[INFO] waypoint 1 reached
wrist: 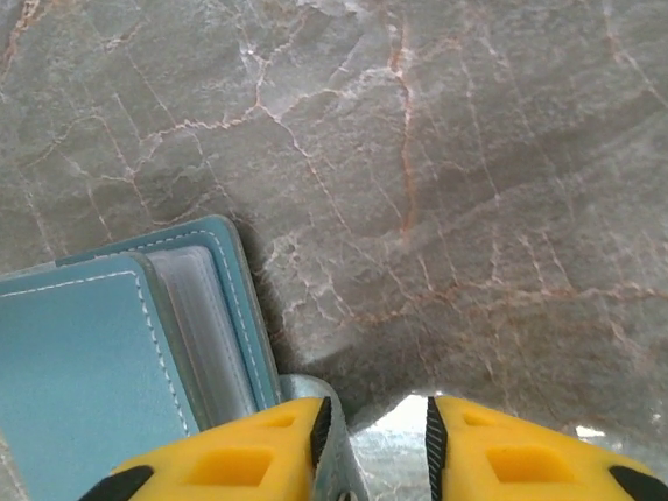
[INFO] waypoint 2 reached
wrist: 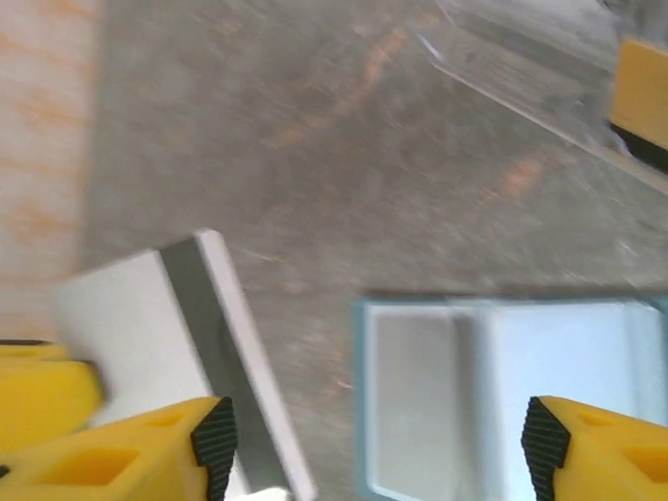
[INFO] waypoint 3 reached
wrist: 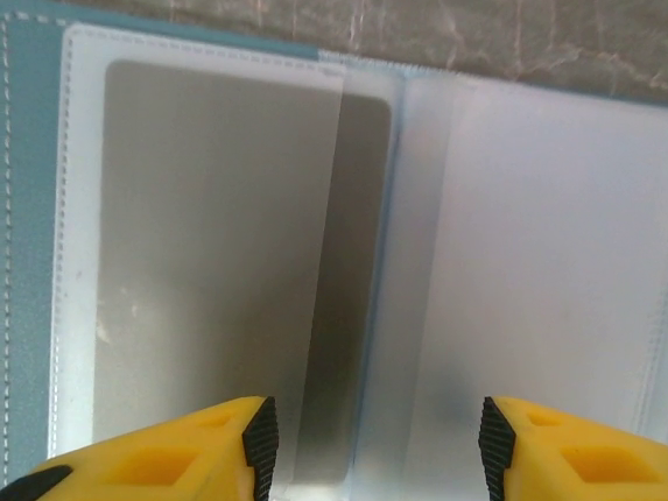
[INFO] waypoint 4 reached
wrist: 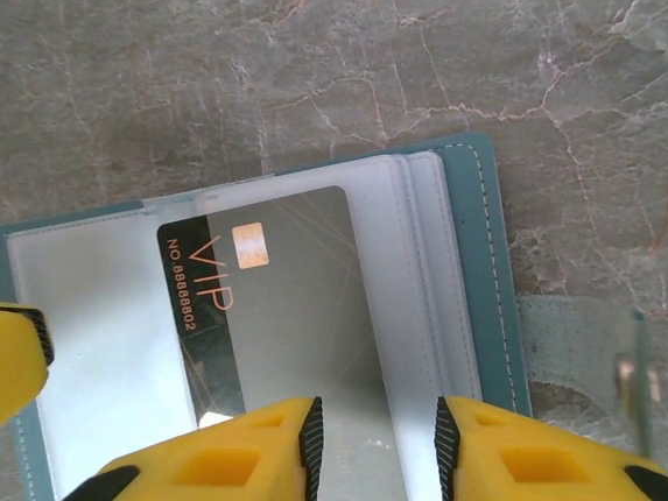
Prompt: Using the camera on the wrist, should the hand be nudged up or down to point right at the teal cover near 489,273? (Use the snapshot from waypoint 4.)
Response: up

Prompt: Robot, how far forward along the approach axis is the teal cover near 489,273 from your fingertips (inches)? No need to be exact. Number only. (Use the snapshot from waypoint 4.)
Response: 1

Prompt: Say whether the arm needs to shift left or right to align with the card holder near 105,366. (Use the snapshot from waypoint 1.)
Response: left

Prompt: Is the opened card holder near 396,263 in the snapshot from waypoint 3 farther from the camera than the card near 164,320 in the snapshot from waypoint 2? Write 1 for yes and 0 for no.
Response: 0

